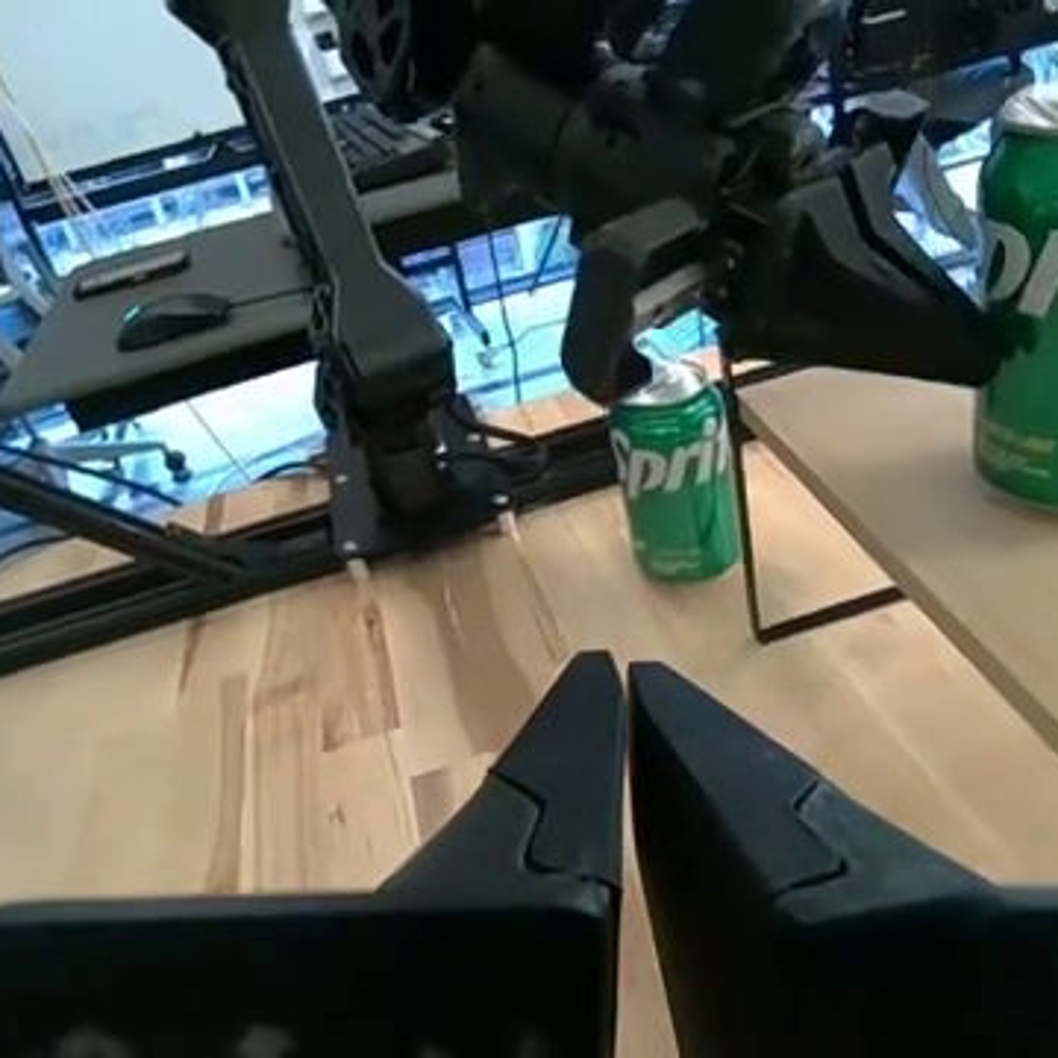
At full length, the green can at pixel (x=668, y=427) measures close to 12.8 cm.
